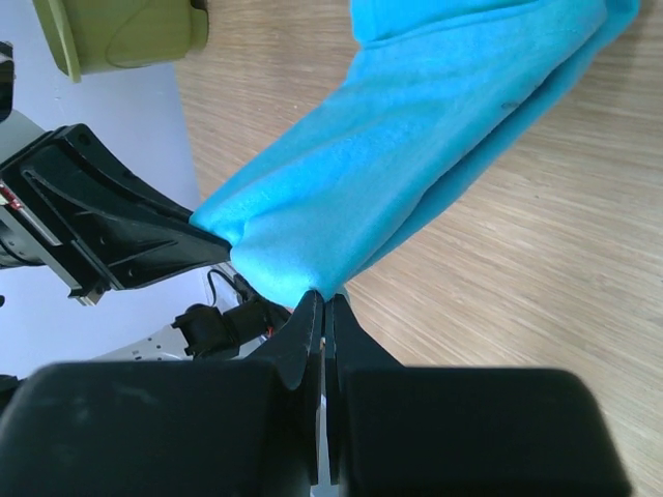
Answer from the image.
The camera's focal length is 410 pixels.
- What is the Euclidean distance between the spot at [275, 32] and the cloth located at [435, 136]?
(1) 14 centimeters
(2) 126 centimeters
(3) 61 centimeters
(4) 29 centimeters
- 4
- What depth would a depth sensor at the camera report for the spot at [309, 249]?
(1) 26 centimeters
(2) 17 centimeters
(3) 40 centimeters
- 2
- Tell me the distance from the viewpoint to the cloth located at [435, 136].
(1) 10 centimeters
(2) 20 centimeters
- 2
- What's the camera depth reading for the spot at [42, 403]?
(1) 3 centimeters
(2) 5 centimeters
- 1
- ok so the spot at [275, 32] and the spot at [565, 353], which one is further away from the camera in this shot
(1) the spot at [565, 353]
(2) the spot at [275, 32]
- 2
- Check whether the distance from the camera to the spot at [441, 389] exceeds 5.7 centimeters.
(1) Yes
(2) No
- 2
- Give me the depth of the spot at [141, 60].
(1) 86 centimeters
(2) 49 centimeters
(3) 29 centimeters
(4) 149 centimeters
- 2
